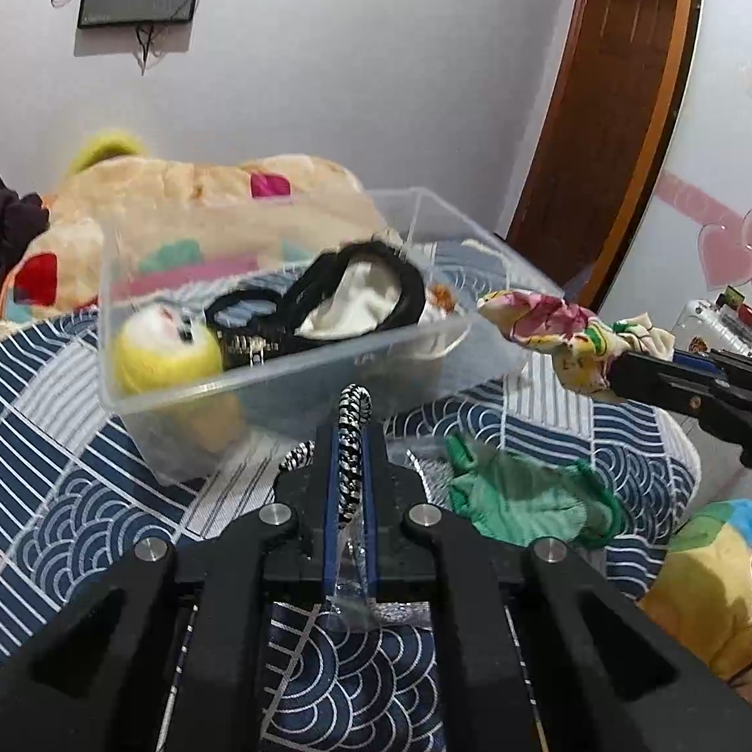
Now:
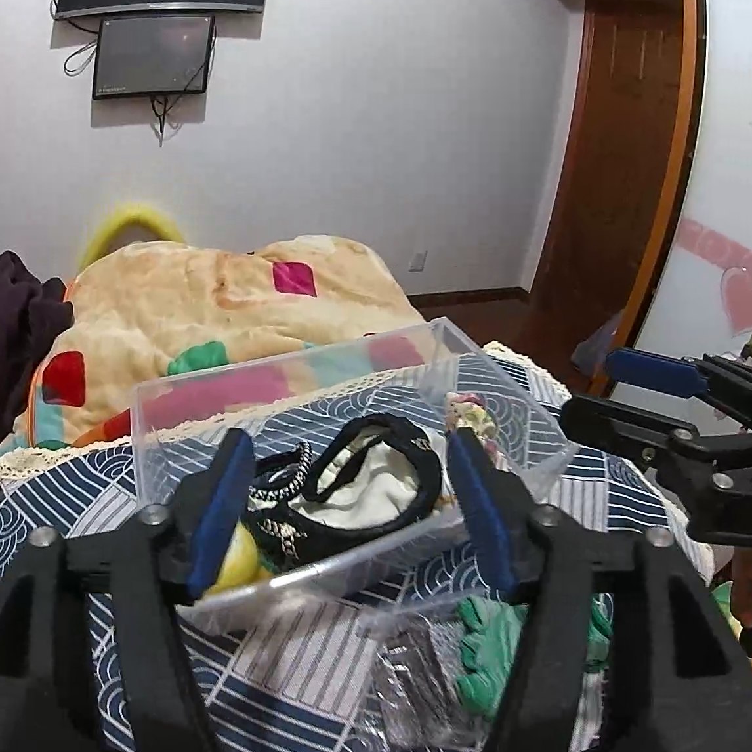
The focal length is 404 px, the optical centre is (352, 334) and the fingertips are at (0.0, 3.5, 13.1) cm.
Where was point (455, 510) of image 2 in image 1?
[441, 321]
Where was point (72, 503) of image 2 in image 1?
[32, 362]
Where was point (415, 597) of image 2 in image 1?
[396, 439]
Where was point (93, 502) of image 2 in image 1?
[53, 357]
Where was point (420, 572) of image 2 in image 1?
[399, 422]
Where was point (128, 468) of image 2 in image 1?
[93, 327]
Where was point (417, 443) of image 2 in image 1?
[399, 256]
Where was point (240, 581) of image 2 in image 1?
[201, 379]
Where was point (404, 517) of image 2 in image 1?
[385, 324]
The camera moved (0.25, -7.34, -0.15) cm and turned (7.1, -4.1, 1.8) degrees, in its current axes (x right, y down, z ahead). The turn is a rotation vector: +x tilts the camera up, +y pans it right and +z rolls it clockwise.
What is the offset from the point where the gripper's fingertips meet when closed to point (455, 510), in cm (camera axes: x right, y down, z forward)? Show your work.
In image 1: (441, 321)
Lens distortion: too large to triangulate
Depth by eye ≈ 18.8 cm
Right of the camera ≈ 5.3 cm
Down from the camera ≈ 9.0 cm
From the fingertips = (right, down, depth) - fingertips = (5.3, 9.0, 18.8) - (0.0, 3.5, 13.1) = (5.3, 5.5, 5.7) cm
Is that point where the fingertips would close? no
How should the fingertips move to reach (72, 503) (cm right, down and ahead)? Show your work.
In image 1: (32, 362)
Lens distortion: too large to triangulate
Depth by eye ≈ 23.0 cm
Right of the camera ≈ -21.1 cm
Down from the camera ≈ 12.7 cm
From the fingertips = (right, down, depth) - fingertips = (-21.1, 12.7, 23.0) - (0.0, 3.5, 13.1) = (-21.1, 9.2, 9.9) cm
Is that point where the fingertips would close? no
